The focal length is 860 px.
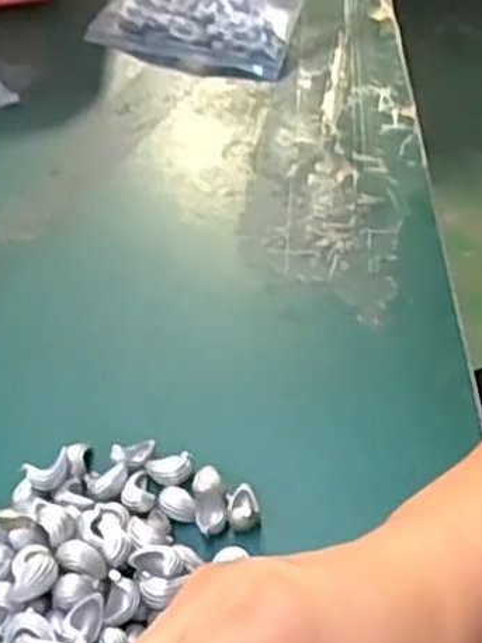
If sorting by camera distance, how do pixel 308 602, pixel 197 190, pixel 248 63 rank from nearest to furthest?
pixel 308 602 → pixel 197 190 → pixel 248 63

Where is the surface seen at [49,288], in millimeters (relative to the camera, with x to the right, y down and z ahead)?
(-97, -15, 457)

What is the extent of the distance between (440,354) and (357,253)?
7.8cm

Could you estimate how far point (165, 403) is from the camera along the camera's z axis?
394mm

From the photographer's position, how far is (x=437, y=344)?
0.391 m

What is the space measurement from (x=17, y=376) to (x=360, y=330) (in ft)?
0.545

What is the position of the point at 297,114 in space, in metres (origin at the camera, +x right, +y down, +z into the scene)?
(0.034, -0.120, 0.526)

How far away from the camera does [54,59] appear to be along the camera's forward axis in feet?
1.979

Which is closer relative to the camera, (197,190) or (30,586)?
(30,586)

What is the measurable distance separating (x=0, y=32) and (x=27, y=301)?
254 millimetres

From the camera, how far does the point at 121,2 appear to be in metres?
0.604

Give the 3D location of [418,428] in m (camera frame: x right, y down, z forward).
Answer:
(0.077, 0.047, 0.365)

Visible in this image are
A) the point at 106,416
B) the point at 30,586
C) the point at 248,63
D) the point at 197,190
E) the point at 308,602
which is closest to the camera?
the point at 308,602

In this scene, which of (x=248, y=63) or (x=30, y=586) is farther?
(x=248, y=63)

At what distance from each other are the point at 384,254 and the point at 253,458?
0.441 ft

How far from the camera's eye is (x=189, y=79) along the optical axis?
1.847 ft

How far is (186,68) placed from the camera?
0.575 metres

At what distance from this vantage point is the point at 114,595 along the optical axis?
30.8cm

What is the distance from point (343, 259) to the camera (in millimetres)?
438

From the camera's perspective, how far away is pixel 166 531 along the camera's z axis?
0.332m

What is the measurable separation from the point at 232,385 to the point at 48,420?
86 millimetres

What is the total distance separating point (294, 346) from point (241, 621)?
23.4cm
